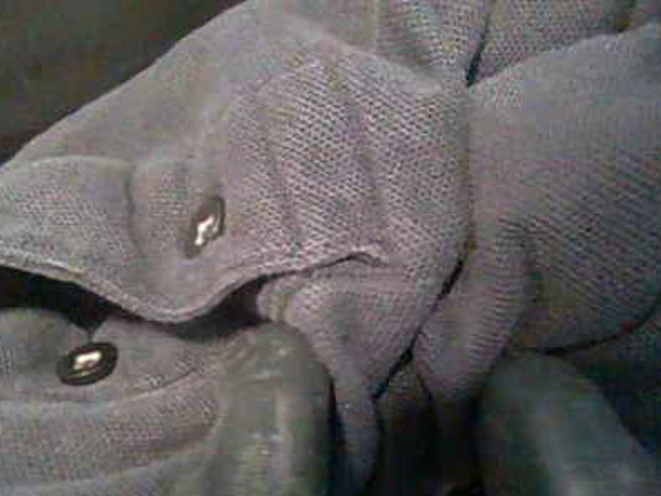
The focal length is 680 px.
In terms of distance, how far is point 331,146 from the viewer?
0.094 meters

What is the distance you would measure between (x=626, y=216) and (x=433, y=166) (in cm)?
2.5

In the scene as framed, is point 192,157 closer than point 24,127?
Yes

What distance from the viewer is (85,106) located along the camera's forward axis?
0.137 m

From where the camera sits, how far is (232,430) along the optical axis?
7.0 centimetres

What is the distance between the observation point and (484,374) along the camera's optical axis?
3.47 inches

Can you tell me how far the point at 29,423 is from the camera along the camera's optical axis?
8.8 centimetres

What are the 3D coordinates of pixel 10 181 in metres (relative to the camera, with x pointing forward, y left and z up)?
(0.109, 0.051, 0.011)

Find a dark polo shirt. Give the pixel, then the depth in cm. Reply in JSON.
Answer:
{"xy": [353, 192], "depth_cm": 9.2}

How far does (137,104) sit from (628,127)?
89 mm

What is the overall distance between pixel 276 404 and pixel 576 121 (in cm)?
5.2

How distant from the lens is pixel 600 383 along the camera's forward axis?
0.299ft

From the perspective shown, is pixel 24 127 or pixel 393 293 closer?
pixel 393 293

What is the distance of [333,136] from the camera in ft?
0.309

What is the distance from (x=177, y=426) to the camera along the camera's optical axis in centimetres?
9.4

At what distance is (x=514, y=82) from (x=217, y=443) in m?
0.064

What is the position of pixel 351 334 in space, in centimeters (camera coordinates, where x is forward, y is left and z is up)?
(8.9, -0.3, -1.2)

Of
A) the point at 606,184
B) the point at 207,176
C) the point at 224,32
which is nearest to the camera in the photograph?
the point at 606,184
